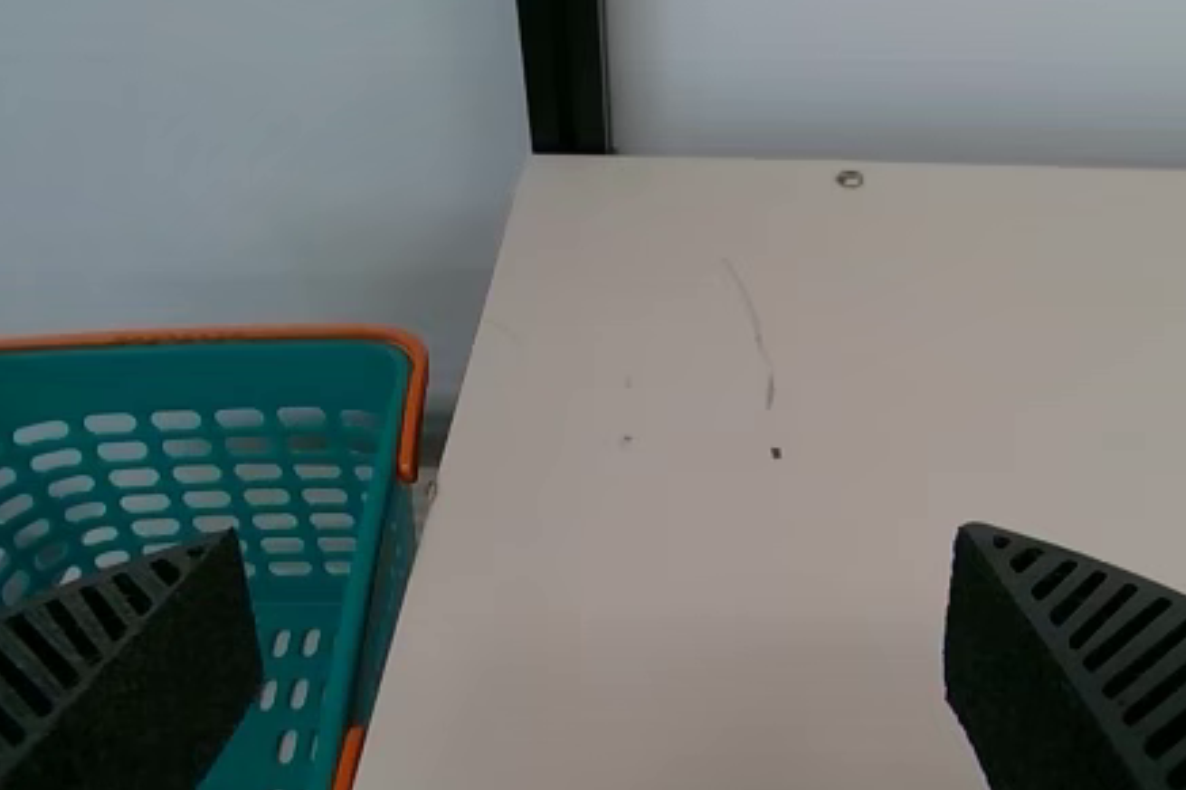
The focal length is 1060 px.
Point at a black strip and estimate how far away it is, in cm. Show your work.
Pixel: (563, 25)
Edge pixels: (521, 35), (600, 29)
Size in the image = sqrt((600 - 521)^2 + (35 - 29)^2) = 79 px
Actual size: about 3.8 cm
Distance = focal length * actual size / size in the image = 1060 * 3.8 / 79 = 51.0 cm
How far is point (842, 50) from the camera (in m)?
0.555
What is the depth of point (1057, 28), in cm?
54.5
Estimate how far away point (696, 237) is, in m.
0.503
